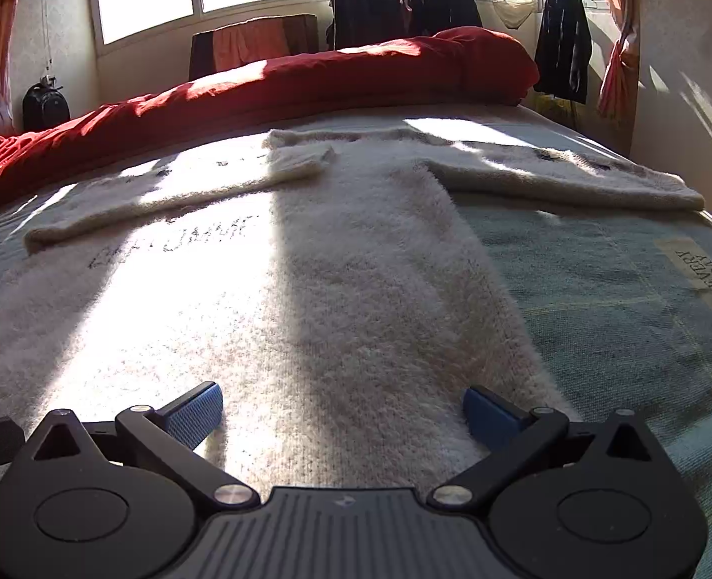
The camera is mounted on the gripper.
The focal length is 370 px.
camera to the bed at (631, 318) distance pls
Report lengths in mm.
176 mm

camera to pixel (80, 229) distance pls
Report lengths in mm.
302 mm

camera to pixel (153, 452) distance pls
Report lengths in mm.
64 mm

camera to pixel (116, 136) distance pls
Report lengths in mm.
700 mm

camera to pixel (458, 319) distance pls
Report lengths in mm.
174 mm

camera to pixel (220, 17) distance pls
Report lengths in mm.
1829 mm

